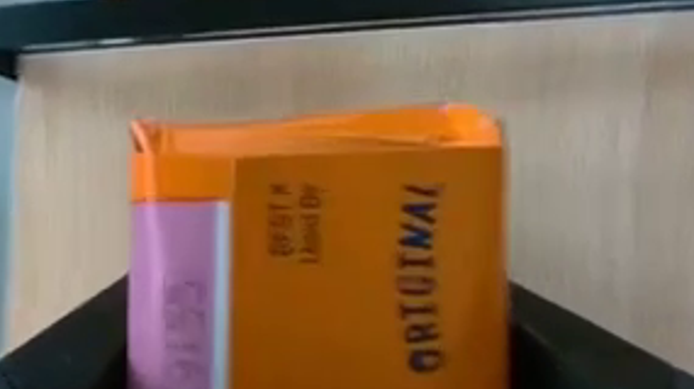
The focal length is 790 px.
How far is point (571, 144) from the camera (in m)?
0.18
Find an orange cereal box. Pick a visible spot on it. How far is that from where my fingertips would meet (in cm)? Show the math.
Where the fingertips would meet: pixel (321, 307), depth ≈ 11.0 cm
Orange cereal box: pixel (317, 361), depth ≈ 7.7 cm
Forward = object depth - fingertip depth = 7.7 - 11.0 = -3.3 cm
Right of the fingertips ≈ -0.3 cm
Down from the fingertips ≈ 0.0 cm
Straight-line distance = sqrt(forward^2 + right^2 + down^2) = sqrt((-3.3)^2 + (-0.3)^2 + 0.0^2) = 3.3 cm
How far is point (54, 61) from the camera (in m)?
0.23
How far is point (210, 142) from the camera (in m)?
0.08
